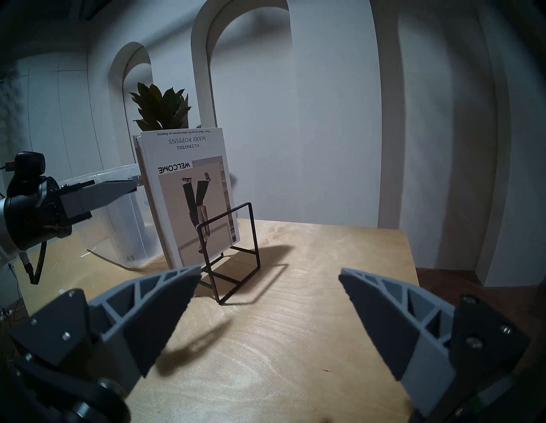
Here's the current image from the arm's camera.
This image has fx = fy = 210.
Does the point at (257, 74) or the point at (407, 146) sit farther from the camera?
Answer: point at (257, 74)
quick q: the point at (301, 365) under 0.5 m from the cam?
Answer: yes
Is it the case that the point at (244, 82) is closer to the camera than the point at (171, 323)?
Answer: no
